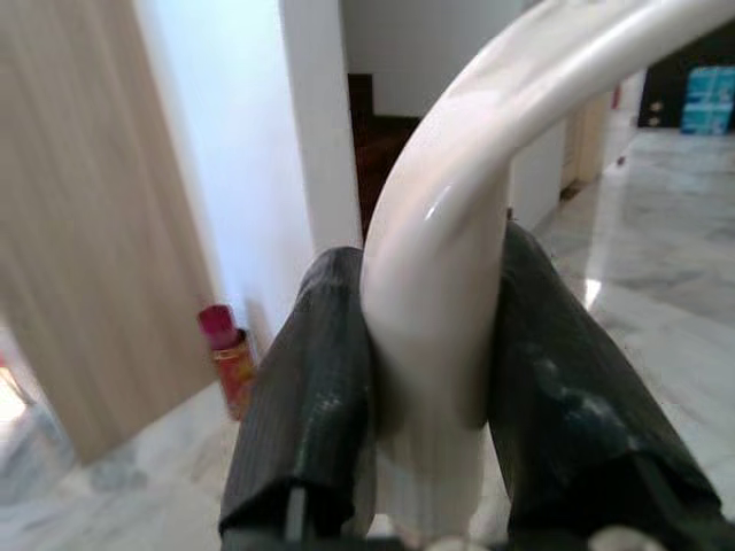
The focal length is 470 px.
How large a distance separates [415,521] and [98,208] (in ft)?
3.541

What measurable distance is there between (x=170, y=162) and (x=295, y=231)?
0.396m

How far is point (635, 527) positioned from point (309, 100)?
2.727 ft

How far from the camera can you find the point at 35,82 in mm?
860

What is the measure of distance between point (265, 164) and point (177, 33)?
0.306 meters

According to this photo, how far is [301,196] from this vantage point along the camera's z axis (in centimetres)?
87.8

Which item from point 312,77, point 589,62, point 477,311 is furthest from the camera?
point 312,77

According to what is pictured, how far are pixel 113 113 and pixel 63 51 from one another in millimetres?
131

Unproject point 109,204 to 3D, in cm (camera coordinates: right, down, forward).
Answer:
(-55.6, -13.5, 100.0)

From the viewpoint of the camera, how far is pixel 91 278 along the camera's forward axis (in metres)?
1.005

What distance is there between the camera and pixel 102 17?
3.004 ft

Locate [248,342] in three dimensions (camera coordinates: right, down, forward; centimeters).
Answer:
(-29.0, 18.4, 113.4)

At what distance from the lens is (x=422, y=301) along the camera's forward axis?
0.061m

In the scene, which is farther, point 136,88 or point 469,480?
point 136,88

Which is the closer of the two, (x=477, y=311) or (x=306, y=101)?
(x=477, y=311)

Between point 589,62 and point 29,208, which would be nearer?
point 589,62

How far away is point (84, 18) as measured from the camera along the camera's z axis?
0.894 meters

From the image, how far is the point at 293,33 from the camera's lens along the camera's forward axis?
2.526 feet

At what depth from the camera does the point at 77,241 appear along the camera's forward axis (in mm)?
966

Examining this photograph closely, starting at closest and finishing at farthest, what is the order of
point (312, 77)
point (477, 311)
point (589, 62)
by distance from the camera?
point (477, 311)
point (589, 62)
point (312, 77)

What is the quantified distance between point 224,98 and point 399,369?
934 mm

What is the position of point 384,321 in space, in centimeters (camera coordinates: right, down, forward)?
(0.2, 0.8, 6.5)

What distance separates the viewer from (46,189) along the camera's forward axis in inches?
35.64
